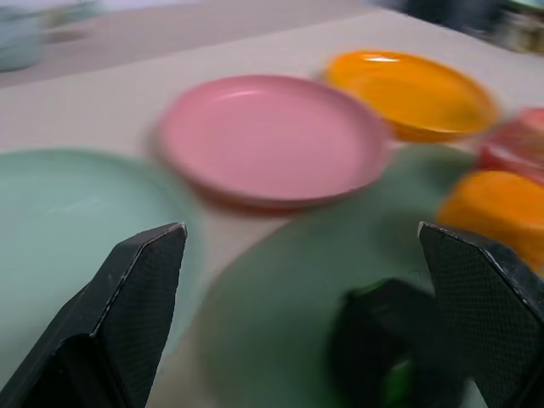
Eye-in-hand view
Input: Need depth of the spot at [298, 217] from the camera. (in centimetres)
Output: Roughly 23.3 centimetres
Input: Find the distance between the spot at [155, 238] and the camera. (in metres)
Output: Roughly 0.079 metres
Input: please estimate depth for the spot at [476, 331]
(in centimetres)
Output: Roughly 7.4 centimetres
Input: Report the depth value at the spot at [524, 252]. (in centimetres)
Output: Roughly 17.5 centimetres
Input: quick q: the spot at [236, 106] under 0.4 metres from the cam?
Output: Yes
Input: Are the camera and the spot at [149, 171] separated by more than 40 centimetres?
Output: No
